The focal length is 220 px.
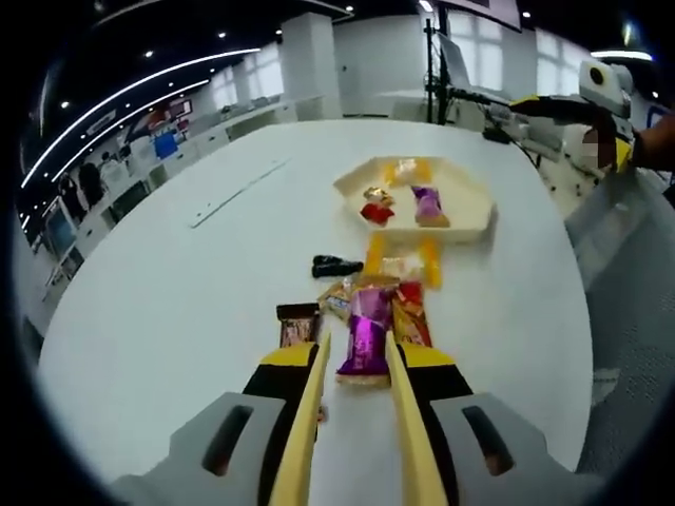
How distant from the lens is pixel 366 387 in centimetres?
13.7

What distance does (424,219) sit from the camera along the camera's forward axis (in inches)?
9.37

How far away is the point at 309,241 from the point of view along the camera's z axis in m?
0.26

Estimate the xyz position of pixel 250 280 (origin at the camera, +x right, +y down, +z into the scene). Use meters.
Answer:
(-0.112, 0.033, 0.222)

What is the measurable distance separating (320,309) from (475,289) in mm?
143

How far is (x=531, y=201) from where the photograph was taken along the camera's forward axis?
0.28 m

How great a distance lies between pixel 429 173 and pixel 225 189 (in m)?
0.42

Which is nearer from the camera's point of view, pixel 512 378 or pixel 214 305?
pixel 512 378

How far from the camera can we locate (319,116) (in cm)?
368.5

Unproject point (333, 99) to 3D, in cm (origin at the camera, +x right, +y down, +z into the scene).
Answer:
(-39.8, -298.0, 368.7)

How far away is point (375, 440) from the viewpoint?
106 mm

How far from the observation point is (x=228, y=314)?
191 mm

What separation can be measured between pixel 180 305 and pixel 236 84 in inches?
248.88

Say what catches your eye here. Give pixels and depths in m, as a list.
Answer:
- orange packet (413,322): 0.159 m
- white round table (169,306): 0.201 m
- purple snack packet (367,335): 0.144 m
- brown bar (299,324): 0.167 m

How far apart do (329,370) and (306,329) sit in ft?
0.12

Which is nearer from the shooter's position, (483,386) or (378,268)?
(483,386)

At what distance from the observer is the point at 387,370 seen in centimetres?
13.5
